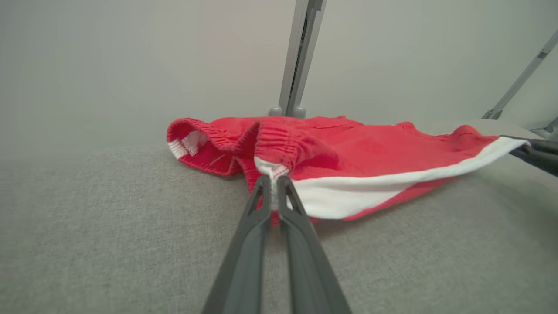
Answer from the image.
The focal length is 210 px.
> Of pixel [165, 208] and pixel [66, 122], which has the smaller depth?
Pixel [165, 208].
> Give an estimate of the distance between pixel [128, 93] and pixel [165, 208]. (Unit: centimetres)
41.1 cm.
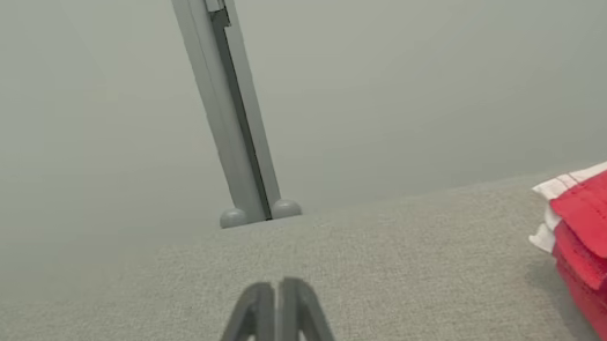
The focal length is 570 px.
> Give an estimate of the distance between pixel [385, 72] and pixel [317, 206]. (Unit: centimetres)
19.7 cm.
